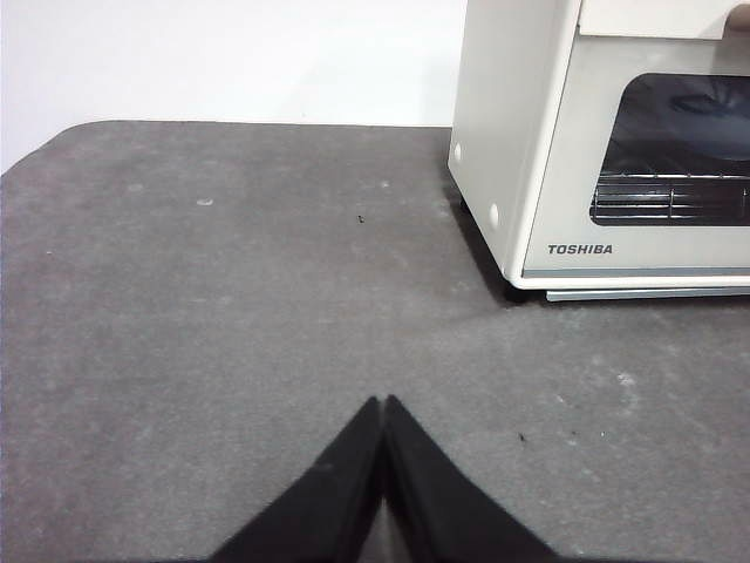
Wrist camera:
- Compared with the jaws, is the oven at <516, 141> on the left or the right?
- right
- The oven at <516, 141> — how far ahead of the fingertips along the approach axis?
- 226 mm
